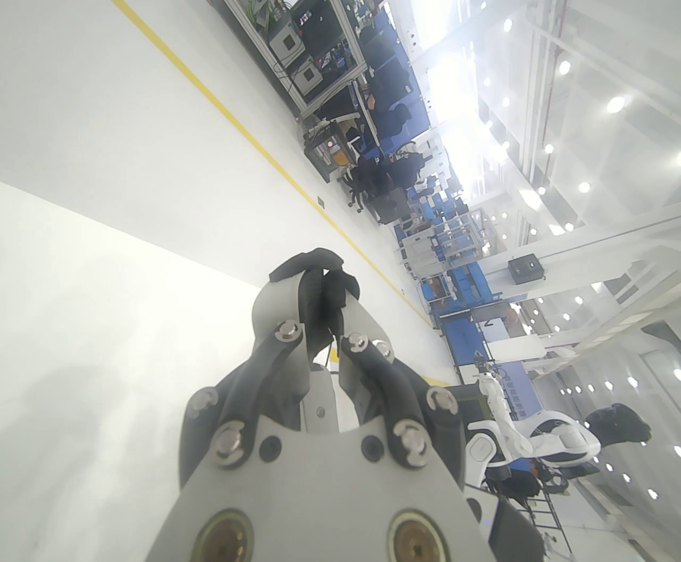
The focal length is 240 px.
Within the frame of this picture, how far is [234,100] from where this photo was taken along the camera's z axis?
6.012 feet

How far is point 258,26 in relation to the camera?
2150 millimetres

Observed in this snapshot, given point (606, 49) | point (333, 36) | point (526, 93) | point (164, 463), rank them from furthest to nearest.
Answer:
point (526, 93)
point (606, 49)
point (333, 36)
point (164, 463)

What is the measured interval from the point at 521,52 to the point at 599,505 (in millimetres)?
11215

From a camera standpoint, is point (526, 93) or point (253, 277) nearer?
point (253, 277)

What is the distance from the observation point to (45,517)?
17.1cm

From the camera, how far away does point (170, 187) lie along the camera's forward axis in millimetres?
1122

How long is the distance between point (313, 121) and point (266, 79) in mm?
639

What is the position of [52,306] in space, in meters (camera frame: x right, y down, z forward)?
(-0.242, 0.024, 0.209)

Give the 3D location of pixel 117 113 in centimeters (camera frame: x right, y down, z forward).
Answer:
(-90.2, -71.2, 102.1)

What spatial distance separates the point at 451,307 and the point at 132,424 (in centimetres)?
737.1

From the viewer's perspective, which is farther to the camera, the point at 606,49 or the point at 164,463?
the point at 606,49

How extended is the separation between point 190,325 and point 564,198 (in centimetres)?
987.7

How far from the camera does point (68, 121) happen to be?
0.858 m

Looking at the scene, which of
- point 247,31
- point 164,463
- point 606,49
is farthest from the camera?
point 606,49

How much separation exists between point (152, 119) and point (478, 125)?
9617 millimetres

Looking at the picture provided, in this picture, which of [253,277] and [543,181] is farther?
[543,181]

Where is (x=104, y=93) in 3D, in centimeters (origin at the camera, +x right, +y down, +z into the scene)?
(-94.1, -78.4, 100.2)

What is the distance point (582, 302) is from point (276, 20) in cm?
980.2

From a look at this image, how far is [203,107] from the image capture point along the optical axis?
1502mm

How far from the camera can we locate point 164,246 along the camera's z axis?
100.8cm

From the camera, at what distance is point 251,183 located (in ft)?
5.499

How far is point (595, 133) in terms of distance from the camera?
5.577 meters
